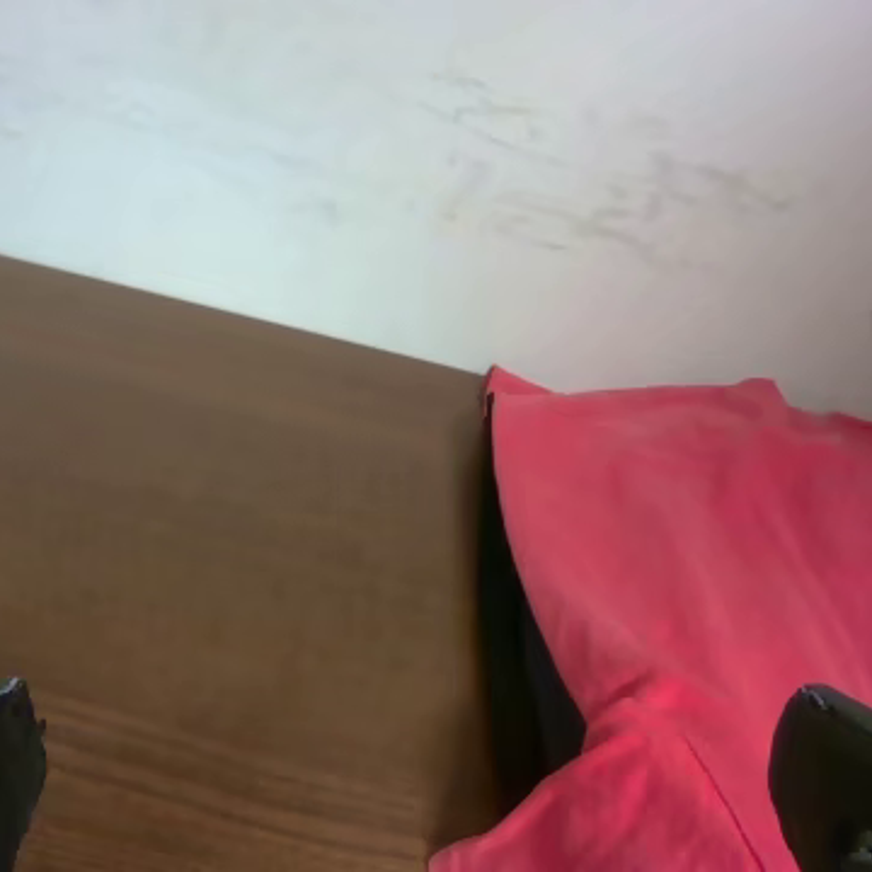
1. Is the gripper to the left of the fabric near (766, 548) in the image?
yep
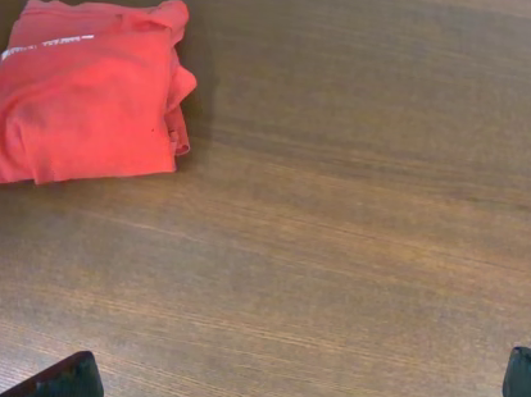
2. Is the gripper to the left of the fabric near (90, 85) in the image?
nope
